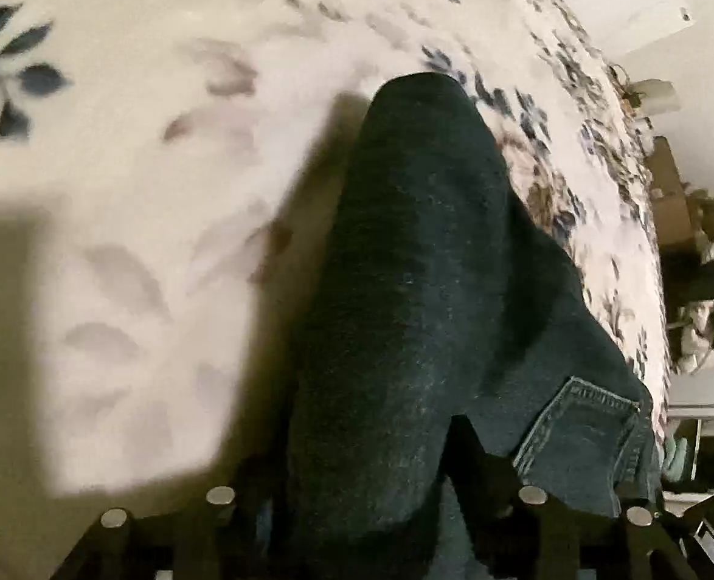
Find the dark blue denim pants. Give the pixel, then the depth in millimetres. Answer: (416, 303), 95 mm
